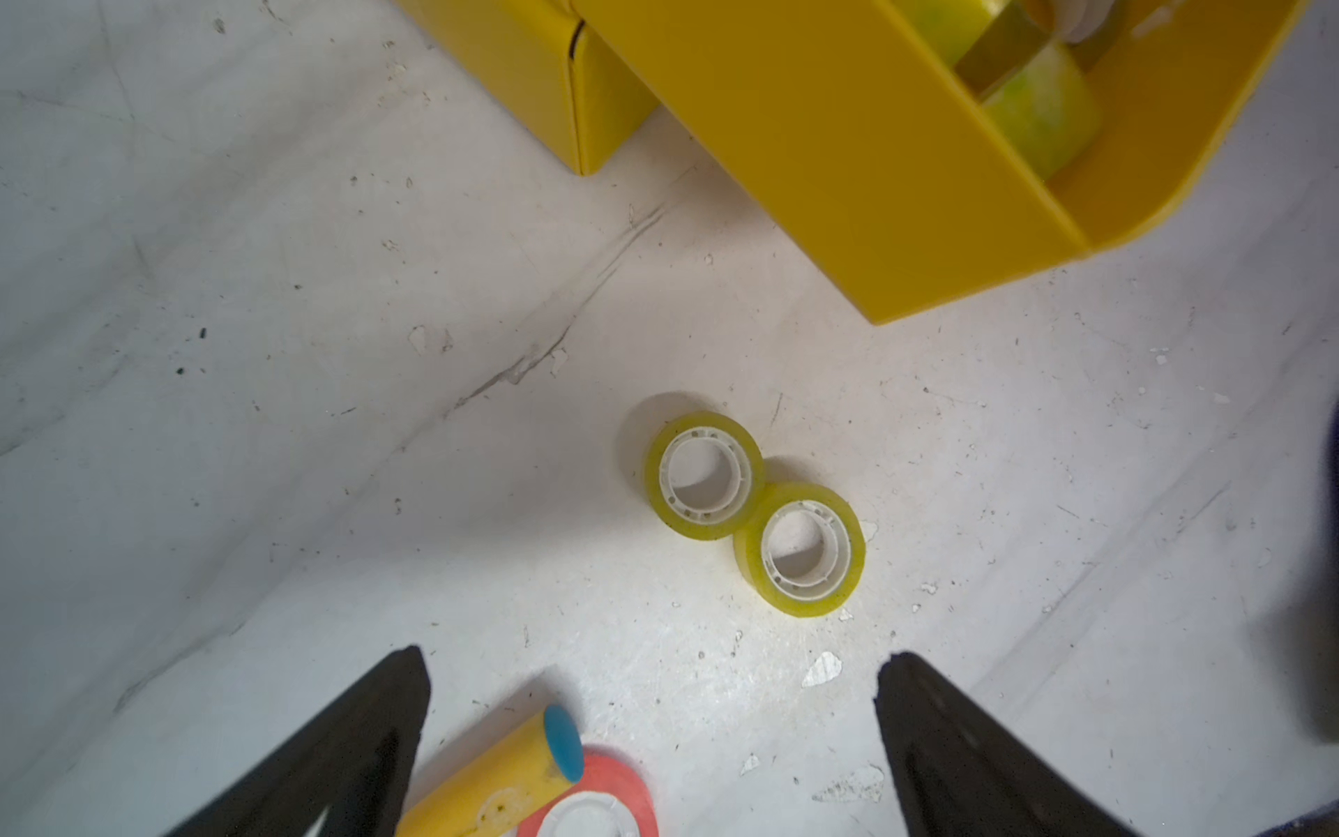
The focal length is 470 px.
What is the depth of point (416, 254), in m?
0.191
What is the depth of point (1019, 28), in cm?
12.0
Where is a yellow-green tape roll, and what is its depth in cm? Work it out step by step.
Pixel: (806, 582)
Endpoints: (767, 602), (838, 496)
Size in the image = sqrt((838 - 767)^2 + (602 - 496)^2) = 128 px
True size: about 4.7 cm
Depth = focal length * true size / size in the image = 470 * 4.7 / 128 = 17.3 cm
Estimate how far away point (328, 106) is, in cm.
19.2
